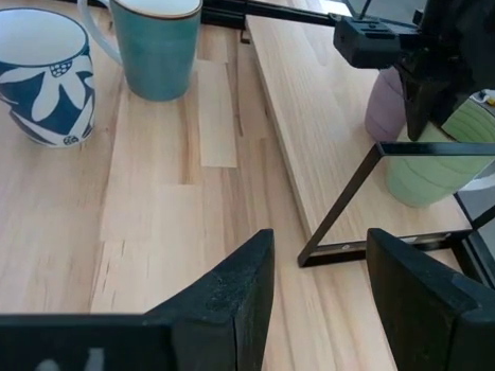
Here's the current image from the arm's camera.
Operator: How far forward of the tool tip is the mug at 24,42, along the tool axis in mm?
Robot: 241 millimeters forward.
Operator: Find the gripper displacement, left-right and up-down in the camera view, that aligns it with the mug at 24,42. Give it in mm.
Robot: 257 millimeters left and 66 millimeters up, roughly.
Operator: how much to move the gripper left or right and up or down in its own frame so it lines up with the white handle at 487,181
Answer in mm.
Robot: It's 192 millimeters right and 69 millimeters down.
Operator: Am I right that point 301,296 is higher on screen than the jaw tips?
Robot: No.
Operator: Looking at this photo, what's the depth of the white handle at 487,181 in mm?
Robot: It's roughly 356 millimeters from the lens.
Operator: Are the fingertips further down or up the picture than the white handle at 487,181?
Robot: The fingertips are further down in the picture.
